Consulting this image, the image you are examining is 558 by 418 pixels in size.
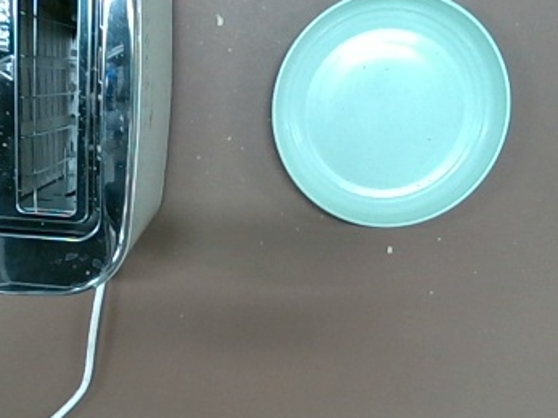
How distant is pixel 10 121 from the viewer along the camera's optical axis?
361mm

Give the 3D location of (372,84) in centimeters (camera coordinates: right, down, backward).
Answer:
(7.9, -10.6, -54.2)

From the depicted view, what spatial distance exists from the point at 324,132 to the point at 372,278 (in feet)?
0.471

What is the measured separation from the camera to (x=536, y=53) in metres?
0.548

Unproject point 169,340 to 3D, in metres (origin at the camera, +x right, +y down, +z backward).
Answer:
(-0.105, 0.125, -0.586)

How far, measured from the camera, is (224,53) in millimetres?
535

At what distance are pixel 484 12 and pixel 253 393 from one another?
0.402 meters

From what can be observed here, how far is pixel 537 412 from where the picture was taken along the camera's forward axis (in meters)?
0.619

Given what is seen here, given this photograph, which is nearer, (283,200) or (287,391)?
(283,200)

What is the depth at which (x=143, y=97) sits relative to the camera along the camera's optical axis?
0.387m

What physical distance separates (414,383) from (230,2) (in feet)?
1.283

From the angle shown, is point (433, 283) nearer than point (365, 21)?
No

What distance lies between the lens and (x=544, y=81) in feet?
1.816

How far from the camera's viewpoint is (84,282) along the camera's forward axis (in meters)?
0.384

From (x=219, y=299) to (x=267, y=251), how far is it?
0.065 metres

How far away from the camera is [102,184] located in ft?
1.218

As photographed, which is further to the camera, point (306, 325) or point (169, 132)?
point (306, 325)

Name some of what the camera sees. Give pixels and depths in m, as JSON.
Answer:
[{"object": "toaster", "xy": [124, 66], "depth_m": 0.359}, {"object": "mint-green plate", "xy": [389, 105], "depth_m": 0.546}]
